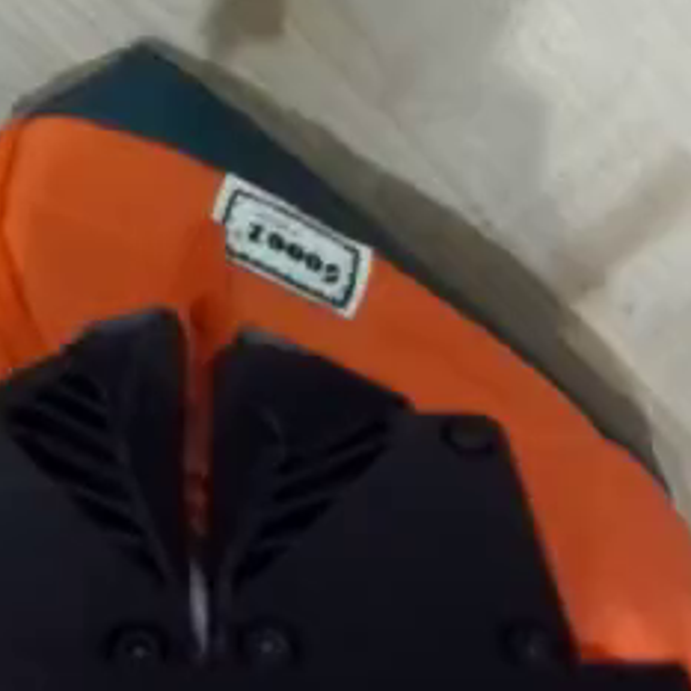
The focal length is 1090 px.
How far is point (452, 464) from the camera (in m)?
0.156
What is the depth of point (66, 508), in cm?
14.8
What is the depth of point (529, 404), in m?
0.232
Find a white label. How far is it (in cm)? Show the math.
Position in the image: (280, 241)
Edge pixels: (215, 208), (364, 289)
Apparent span = √((364 − 215)² + (289 − 208)²) = 170 px
True span ≈ 3.6 cm
Distance = focal length × true span / apparent span = 1090 × 3.6 / 170 = 23.1 cm
